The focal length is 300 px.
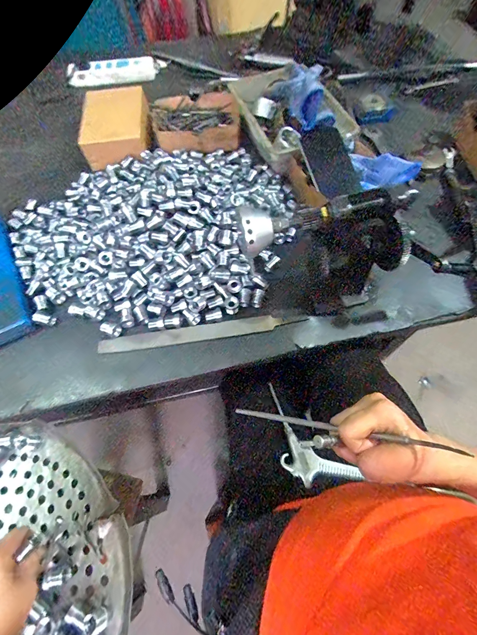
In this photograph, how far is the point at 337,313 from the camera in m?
0.459

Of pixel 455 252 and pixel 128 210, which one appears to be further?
pixel 455 252

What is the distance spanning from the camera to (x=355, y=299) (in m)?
0.454

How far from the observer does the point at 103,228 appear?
471mm

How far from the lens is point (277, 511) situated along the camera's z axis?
431 mm

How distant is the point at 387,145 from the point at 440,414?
2.917 feet

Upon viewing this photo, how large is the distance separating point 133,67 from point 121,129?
0.969 feet

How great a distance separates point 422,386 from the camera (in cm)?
105.3

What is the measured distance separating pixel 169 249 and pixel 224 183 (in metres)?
0.167

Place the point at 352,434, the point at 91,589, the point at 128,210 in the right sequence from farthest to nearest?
the point at 128,210, the point at 91,589, the point at 352,434

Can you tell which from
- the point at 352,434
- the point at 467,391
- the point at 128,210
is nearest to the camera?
the point at 352,434

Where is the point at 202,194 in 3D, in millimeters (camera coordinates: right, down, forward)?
(-59, -202, 499)

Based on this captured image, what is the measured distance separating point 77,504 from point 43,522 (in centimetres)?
4.9

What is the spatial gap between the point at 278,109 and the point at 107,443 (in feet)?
2.792

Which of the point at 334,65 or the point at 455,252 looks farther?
the point at 334,65

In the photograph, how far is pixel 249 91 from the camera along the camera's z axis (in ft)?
2.361

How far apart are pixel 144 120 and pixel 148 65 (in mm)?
263

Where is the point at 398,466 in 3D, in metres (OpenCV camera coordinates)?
(0.136, 0.127, 0.260)

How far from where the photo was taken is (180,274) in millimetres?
456

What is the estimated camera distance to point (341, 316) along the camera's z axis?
0.460 meters

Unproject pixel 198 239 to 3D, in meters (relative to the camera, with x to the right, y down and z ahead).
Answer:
(-0.061, -0.119, 0.463)

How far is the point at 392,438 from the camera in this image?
26.4 centimetres

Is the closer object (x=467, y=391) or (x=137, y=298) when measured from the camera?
(x=137, y=298)
